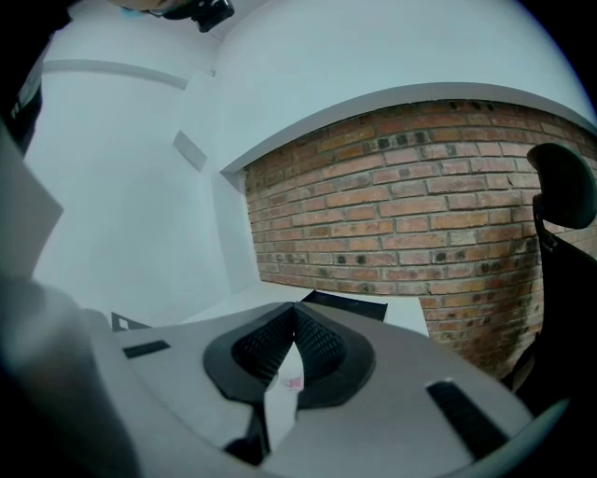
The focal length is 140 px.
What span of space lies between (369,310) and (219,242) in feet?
2.25

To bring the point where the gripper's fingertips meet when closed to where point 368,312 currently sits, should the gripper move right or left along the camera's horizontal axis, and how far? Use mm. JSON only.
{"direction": "right", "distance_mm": 192}

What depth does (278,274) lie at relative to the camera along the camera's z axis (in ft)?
2.42

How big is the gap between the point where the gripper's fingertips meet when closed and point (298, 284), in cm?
59.9

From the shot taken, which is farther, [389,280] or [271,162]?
[271,162]

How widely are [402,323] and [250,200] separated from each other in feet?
2.84

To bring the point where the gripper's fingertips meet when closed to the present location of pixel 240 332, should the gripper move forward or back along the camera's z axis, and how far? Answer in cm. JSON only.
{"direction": "back", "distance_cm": 4.6}

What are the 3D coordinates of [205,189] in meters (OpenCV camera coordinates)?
(-0.490, -0.253, 0.654)

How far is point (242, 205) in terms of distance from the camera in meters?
0.77

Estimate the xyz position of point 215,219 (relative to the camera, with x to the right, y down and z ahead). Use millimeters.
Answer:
(-410, -82, 640)

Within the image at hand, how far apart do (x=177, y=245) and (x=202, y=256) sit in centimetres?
15.1

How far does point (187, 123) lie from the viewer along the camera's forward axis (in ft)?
1.62

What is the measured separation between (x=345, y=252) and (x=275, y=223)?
1.191 ft

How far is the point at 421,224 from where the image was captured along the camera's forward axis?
376mm

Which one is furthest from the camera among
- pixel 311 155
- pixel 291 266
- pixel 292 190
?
pixel 291 266

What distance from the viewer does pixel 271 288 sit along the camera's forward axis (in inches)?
27.45

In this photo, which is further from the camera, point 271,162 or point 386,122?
point 271,162

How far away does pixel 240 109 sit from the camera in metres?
0.51

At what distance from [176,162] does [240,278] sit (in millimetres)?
743

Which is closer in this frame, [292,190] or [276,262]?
[292,190]

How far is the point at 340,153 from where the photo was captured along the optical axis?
1.572 feet

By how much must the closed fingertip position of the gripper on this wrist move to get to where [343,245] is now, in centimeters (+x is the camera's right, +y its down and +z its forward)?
(18.8, -1.9, 42.6)

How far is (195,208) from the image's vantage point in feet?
2.23

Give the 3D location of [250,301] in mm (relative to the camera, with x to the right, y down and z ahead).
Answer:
(-217, 300, 599)

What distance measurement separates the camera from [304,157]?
0.56 m

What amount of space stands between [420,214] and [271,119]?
62.5 cm

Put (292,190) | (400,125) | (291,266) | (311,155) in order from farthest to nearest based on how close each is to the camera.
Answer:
1. (291,266)
2. (292,190)
3. (311,155)
4. (400,125)
